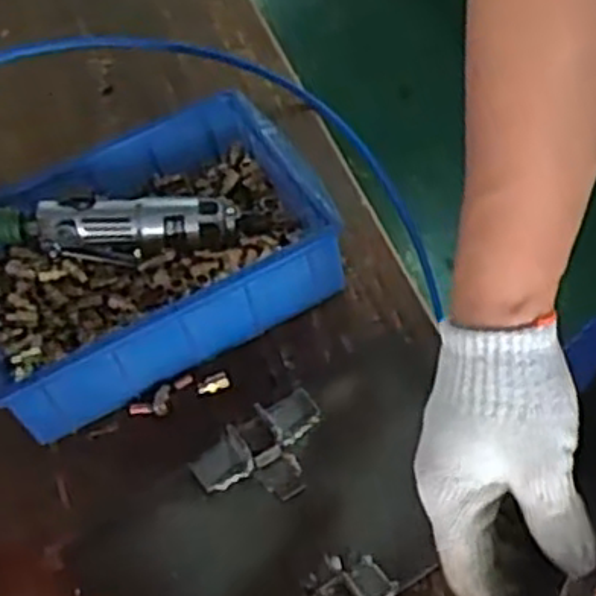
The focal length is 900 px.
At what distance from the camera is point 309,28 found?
2.085 m

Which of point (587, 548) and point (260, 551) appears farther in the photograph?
point (260, 551)

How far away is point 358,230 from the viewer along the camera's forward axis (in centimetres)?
80.1

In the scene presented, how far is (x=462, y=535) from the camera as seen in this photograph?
0.420m

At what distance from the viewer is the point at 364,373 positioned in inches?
27.25

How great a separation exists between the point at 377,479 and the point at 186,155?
348mm

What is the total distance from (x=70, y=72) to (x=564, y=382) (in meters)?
0.714

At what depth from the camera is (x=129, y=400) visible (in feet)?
2.374

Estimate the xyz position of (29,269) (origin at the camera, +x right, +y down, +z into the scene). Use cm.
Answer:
(-21.6, -2.1, 76.9)

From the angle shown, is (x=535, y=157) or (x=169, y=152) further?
(x=169, y=152)

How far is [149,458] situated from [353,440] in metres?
0.159

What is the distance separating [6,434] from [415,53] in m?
1.565

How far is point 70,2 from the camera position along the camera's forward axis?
109.6cm

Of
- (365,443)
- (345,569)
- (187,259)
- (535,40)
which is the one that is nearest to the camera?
(535,40)

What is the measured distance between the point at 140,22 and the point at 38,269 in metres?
0.389

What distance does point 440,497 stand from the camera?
1.400 ft

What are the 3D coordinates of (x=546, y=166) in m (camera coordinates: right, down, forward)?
(0.116, -0.061, 0.417)

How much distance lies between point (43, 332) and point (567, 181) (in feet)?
1.569

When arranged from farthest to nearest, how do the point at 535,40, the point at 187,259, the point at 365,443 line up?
1. the point at 187,259
2. the point at 365,443
3. the point at 535,40

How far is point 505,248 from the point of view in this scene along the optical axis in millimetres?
418

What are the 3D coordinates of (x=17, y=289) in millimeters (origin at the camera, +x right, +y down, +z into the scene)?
(-226, -5, 768)

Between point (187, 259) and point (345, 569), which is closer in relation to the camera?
point (345, 569)

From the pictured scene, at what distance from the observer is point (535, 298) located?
0.417m
